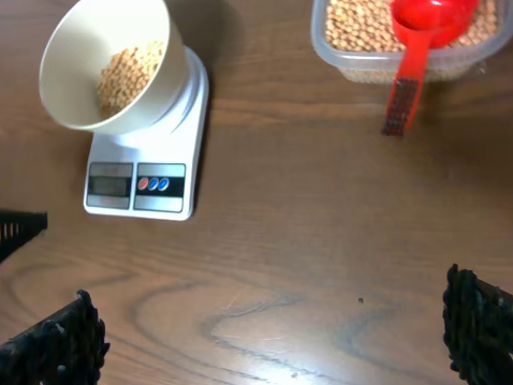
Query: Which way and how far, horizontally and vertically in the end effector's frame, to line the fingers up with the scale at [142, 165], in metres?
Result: left by 0.138 metres, down by 0.071 metres
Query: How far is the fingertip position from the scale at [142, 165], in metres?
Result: 0.343 metres
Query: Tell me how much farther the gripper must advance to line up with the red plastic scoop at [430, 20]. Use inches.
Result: 10.0 inches
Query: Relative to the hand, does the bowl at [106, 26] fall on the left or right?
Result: left
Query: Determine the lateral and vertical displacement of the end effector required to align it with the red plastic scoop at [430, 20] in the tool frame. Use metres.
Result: right by 0.143 metres, up by 0.080 metres
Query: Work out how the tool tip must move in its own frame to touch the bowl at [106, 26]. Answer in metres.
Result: left by 0.183 metres, up by 0.078 metres, forward by 0.377 metres
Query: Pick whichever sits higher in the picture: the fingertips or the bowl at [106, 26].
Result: the bowl at [106, 26]
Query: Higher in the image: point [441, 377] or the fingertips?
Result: the fingertips
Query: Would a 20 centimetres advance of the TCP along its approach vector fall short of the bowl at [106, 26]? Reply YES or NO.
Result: YES
